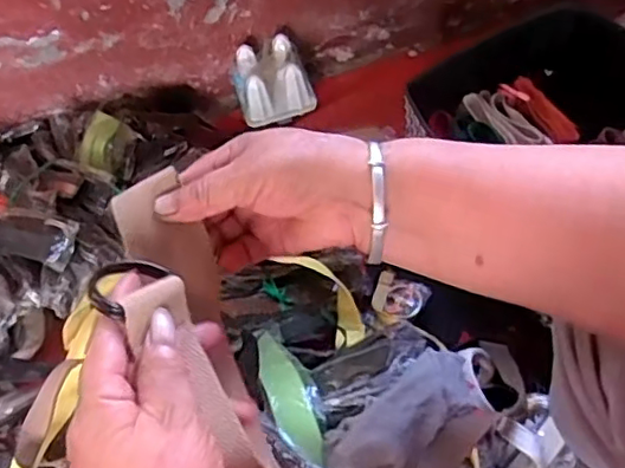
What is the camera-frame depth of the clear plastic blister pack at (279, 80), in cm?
111.3
